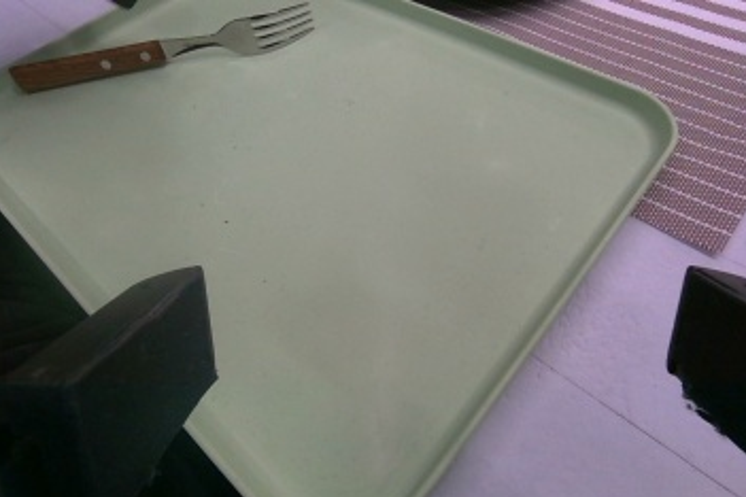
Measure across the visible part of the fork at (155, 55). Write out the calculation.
Actual span ≈ 20.0 cm
Edge pixels: (19, 86), (312, 21)
Apparent span = sqrt((312 - 19)^2 + (86 - 21)^2) = 300 px
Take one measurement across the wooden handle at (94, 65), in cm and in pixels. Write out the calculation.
Actual span ≈ 9.7 cm
Edge pixels: (15, 80), (164, 53)
Apparent span = sqrt((164 - 15)^2 + (80 - 53)^2) = 151 px
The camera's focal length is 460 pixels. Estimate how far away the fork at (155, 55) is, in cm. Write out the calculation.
Distance = focal length * actual span / apparent span = 460 * 20.0 / 300 = 30.7 cm
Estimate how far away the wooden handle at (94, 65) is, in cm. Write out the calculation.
Distance = focal length * actual span / apparent span = 460 * 9.7 / 151 = 29.5 cm
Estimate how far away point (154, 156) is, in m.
0.269
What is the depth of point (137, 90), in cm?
30.5
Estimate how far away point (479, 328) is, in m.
0.195
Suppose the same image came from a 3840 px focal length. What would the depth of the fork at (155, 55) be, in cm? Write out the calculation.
Distance = focal length * actual span / apparent span = 3840 * 20.0 / 300 = 256.0 cm
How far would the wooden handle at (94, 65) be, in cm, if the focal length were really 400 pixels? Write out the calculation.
Distance = focal length * actual span / apparent span = 400 * 9.7 / 151 = 25.7 cm
